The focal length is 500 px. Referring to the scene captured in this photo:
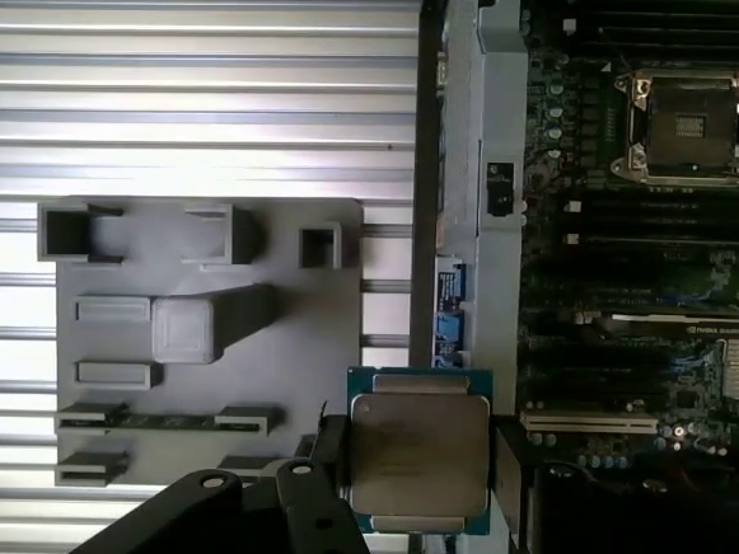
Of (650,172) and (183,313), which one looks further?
(650,172)

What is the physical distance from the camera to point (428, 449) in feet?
0.506

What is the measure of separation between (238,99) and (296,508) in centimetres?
32.6

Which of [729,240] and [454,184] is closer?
[454,184]

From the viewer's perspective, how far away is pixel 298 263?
356 millimetres

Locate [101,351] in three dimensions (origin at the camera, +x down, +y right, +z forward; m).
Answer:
(0.053, -0.192, 0.361)

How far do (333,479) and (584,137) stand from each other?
0.961 feet

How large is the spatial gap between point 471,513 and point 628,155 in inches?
10.59

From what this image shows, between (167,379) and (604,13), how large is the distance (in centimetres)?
39.0

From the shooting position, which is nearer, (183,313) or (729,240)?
(183,313)

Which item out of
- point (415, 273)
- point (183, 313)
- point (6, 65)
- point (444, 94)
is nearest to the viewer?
point (183, 313)

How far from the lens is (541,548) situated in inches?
3.72

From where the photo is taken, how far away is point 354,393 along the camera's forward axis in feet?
0.521

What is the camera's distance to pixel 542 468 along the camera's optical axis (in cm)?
11.2

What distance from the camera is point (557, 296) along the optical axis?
0.334 m

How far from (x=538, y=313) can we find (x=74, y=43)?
1.244ft

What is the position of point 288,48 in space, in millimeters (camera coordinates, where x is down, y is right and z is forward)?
(-162, -58, 357)

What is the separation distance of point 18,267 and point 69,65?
151 millimetres

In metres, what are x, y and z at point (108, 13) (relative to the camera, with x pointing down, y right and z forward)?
(-0.189, -0.187, 0.362)

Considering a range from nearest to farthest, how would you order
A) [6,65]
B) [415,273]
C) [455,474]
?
1. [455,474]
2. [415,273]
3. [6,65]

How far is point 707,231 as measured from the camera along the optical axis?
0.328m

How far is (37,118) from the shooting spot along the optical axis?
36.7 cm

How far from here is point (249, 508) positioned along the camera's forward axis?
4.01 inches
